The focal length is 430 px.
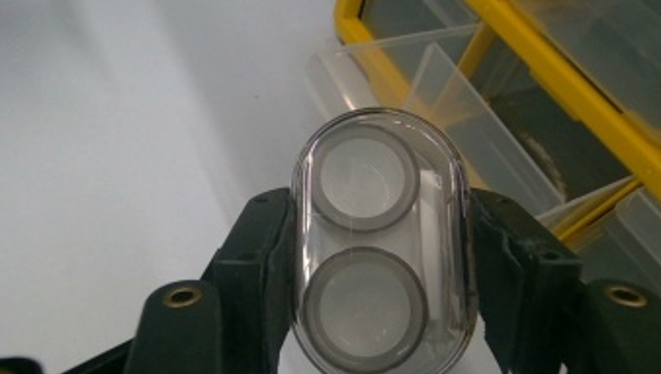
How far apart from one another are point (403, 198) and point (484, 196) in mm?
19

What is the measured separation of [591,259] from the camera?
0.230 metres

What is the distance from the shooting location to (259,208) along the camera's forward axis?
0.303 ft

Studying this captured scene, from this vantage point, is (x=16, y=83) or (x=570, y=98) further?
(x=16, y=83)

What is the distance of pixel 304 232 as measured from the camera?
0.091 m

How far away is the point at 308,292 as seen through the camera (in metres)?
0.085

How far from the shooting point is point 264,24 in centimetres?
37.0

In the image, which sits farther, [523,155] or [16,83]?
[16,83]

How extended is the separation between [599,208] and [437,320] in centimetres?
17.1

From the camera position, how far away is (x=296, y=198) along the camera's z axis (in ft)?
0.312

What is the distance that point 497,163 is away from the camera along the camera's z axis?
0.214 metres

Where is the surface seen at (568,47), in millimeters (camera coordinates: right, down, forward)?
(119, -70, 209)

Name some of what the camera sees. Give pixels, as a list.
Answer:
- clear oval capsule case [380,253]

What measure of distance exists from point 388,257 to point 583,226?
19.0 cm

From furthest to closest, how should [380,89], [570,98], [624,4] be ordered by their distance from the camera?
[380,89] → [570,98] → [624,4]

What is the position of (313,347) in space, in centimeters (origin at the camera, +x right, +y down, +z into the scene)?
(-0.3, 3.2, 8.3)

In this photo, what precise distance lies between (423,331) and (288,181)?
20.6 centimetres

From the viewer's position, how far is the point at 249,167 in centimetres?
28.1
